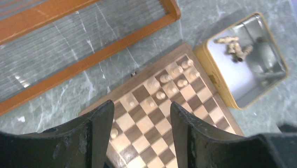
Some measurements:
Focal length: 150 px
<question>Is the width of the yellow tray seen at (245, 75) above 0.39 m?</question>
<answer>no</answer>
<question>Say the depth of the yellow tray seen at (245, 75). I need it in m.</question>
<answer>0.412 m</answer>
